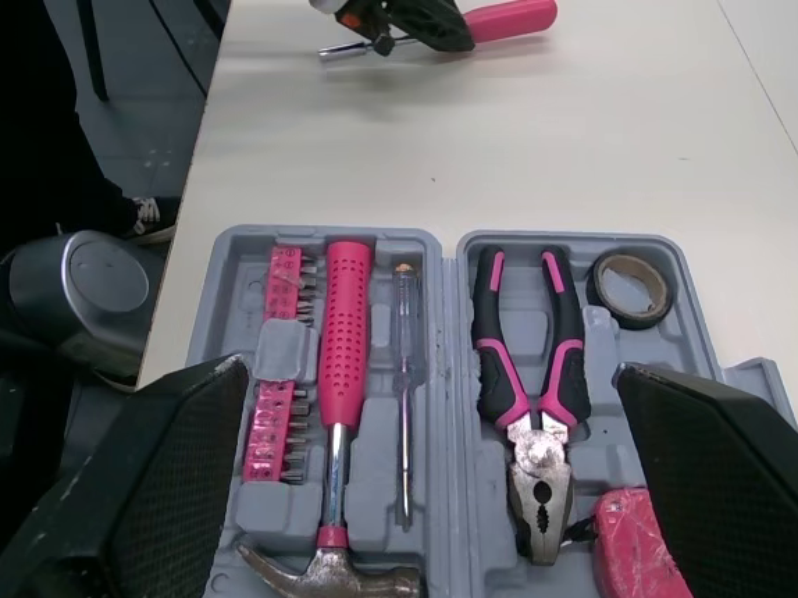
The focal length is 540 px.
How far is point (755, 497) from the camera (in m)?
0.06
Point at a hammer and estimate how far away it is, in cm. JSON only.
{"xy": [332, 591], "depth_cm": 20.0}
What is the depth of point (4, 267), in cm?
35.7
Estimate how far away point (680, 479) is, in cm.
8.0
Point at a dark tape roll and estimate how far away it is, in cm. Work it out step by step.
Location: (623, 263)
Endpoints: (595, 263), (663, 316)
Apparent size = √((663 − 595)² + (316 − 263)²) = 86 px
Actual size ≈ 4.2 cm
Distance = focal length × actual size / apparent size = 540 × 4.2 / 86 = 26.4 cm
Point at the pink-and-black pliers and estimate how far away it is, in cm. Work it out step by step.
Location: (540, 473)
Endpoints: (478, 408), (589, 399)
Apparent size = √((589 − 478)² + (408 − 399)²) = 111 px
Actual size ≈ 4.8 cm
Distance = focal length × actual size / apparent size = 540 × 4.8 / 111 = 23.4 cm
